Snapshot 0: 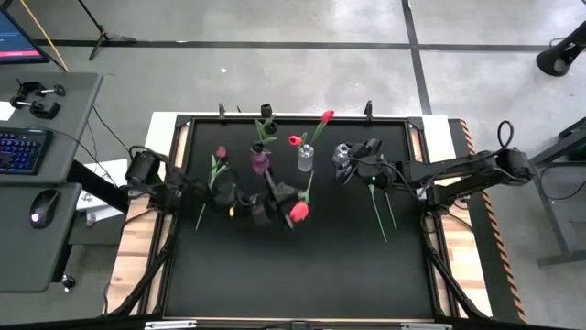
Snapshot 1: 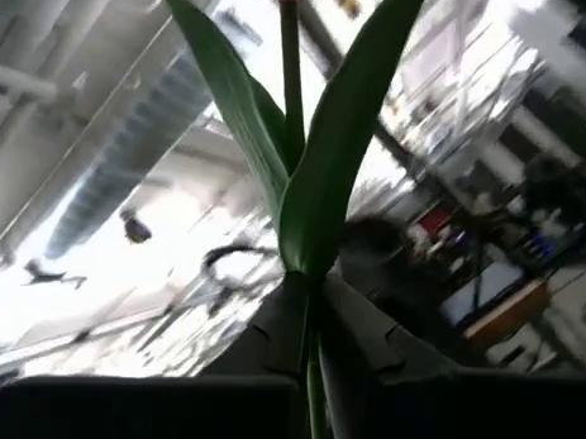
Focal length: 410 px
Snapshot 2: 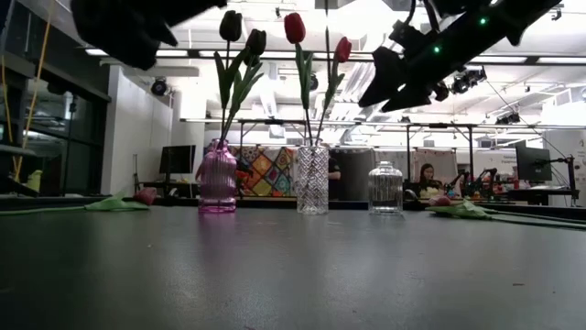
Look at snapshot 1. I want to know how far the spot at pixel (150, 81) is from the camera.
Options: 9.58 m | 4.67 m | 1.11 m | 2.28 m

2.28 m

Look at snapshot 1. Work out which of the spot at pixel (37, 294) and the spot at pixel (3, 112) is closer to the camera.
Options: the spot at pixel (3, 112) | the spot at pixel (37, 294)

the spot at pixel (3, 112)

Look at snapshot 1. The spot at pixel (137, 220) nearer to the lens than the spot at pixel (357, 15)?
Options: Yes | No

No

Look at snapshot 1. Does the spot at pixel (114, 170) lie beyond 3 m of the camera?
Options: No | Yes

No

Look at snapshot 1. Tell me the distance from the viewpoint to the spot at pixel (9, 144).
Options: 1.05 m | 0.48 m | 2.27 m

2.27 m

